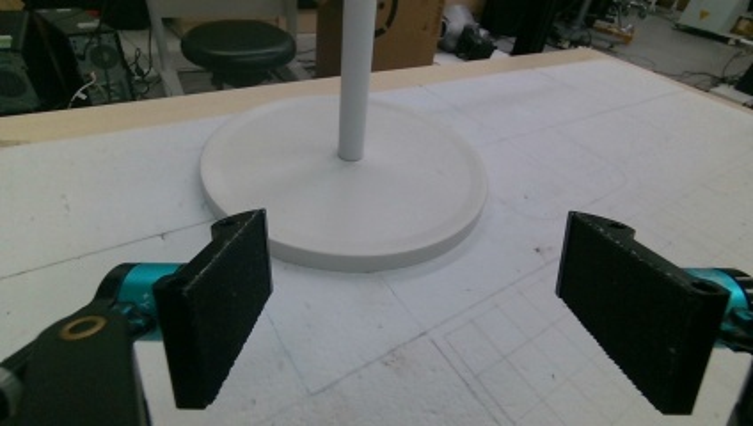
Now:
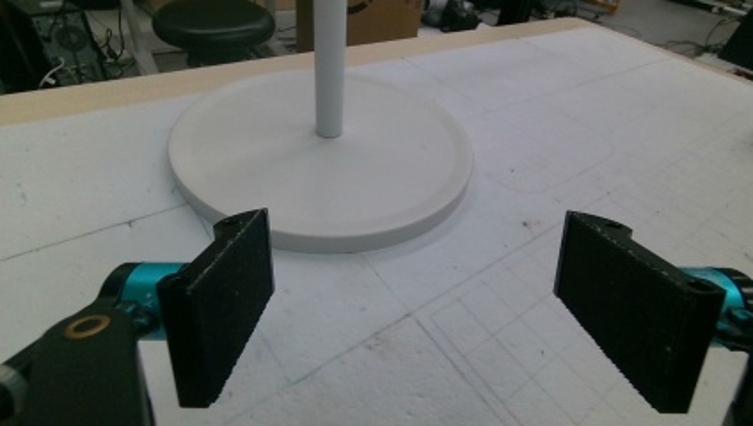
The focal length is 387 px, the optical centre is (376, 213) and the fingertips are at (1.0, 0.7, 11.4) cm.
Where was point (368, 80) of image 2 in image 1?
[387, 106]
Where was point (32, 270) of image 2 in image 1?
[74, 276]
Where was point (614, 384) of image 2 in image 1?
[624, 410]
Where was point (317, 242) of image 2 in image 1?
[336, 260]
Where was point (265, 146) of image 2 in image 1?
[290, 167]
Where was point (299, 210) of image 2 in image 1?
[320, 229]
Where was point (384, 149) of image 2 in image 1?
[402, 174]
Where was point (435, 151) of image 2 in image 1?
[452, 177]
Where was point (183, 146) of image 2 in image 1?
[214, 164]
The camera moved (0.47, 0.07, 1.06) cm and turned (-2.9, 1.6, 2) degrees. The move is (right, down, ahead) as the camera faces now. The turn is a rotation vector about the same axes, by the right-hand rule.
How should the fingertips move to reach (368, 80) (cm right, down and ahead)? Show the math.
Same point in image 1: (387, 106)
Lens distortion: small
Without the rotation = (387, 106) rotated by (2.9, -1.6, -2) degrees = (372, 84)
Parallax in x = 372 - 368 = 4 px, too small to triangulate
Estimated depth ≈ 34.6 cm
Right of the camera = (x - centre x) × depth / focal length = (368 - 376) × 34.6 / 387 = -0.7 cm
Down from the camera = (y - centre y) × depth / focal length = (80 - 213) × 34.6 / 387 = -11.9 cm
From the fingertips = (right, down, depth) - fingertips = (-0.7, -11.9, 34.6) - (1.0, 0.7, 11.4) = (-1.7, -12.6, 23.2) cm
Between the fingers? no
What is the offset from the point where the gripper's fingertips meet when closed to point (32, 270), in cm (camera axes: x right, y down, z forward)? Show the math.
Same point in image 1: (74, 276)
Lens distortion: small
Without the rotation = (74, 276) rotated by (2.9, -1.6, -2) degrees = (61, 268)
Parallax in x = 61 - 32 = 29 px
Pixels from centre = 61 - 376 = -315 px
Depth = (focal length × move right - pixels from centre × move ahead) / parallax = (387 × 0.47 - (-315) × 1.06) / 29 = (181.89 - (-333.9)) / 29 = 515.79 / 29 = 17.8 cm
Right of the camera ≈ -16.0 cm
Down from the camera ≈ 2.7 cm
From the fingertips = (right, down, depth) - fingertips = (-16.0, 2.7, 17.8) - (1.0, 0.7, 11.4) = (-17.0, 2.0, 6.4) cm
Between the fingers? no
